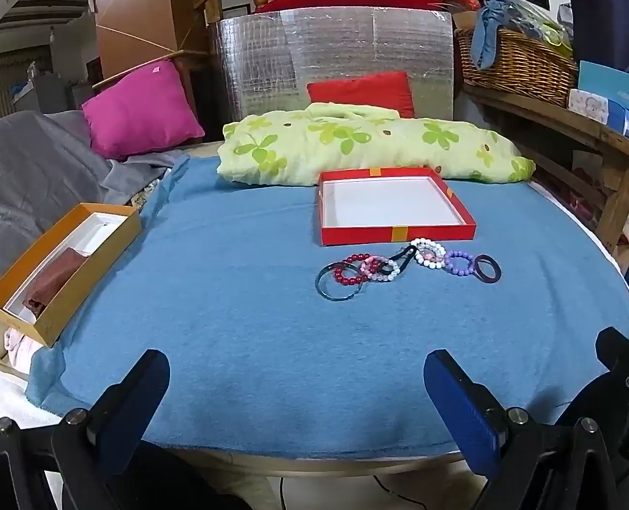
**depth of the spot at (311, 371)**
317 millimeters

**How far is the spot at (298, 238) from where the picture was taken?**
512 millimeters

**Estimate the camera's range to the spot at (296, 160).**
666 millimeters

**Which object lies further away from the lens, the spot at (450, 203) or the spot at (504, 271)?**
The spot at (450, 203)

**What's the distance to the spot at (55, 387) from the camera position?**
287 millimeters

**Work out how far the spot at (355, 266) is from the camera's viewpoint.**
422 millimeters

